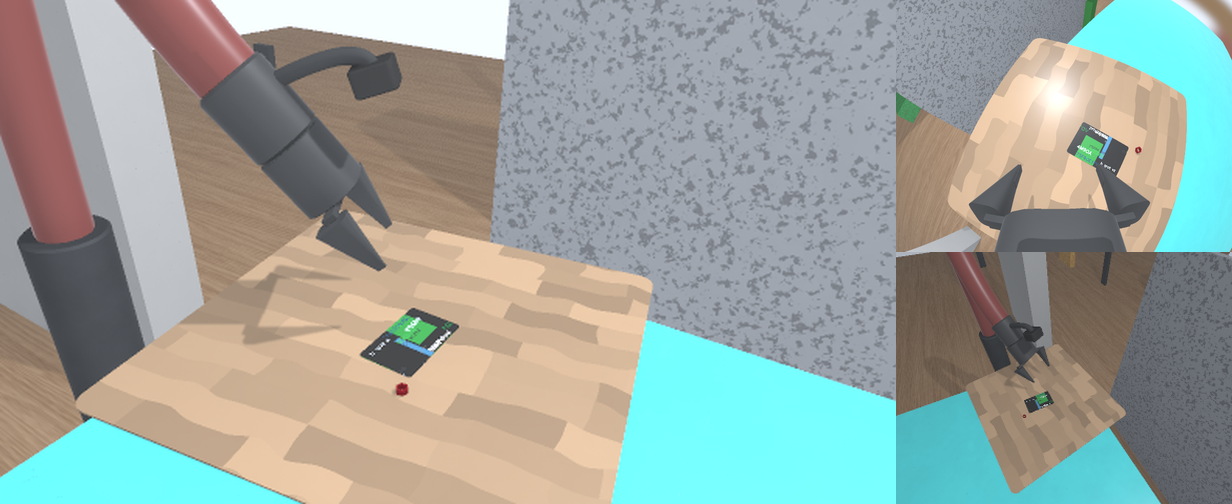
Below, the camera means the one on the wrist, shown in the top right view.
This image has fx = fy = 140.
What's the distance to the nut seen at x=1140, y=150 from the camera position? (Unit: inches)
approx. 8.1 inches
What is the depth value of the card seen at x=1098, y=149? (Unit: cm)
approx. 20.8 centimetres
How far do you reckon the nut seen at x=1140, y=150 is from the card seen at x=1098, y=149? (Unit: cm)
approx. 7.3 centimetres
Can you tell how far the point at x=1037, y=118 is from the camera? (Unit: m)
approx. 0.222 metres
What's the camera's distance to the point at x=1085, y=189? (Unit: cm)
approx. 19.0 centimetres
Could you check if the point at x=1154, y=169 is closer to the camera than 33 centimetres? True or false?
true
